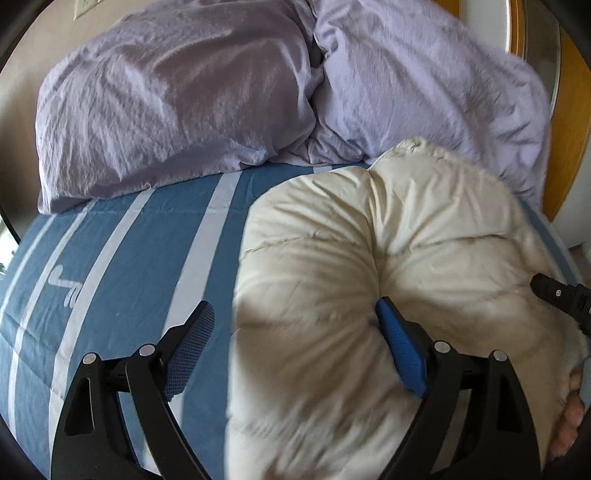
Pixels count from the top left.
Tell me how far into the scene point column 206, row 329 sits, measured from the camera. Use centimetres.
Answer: Close to 10.2 cm.
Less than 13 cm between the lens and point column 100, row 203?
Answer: No.
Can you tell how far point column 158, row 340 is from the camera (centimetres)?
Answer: That's 14.1 cm.
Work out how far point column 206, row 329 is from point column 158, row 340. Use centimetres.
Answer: Estimated: 8.0 cm.
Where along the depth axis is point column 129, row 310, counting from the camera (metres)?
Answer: 0.156 m.
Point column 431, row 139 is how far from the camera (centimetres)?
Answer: It's 25.2 cm away.
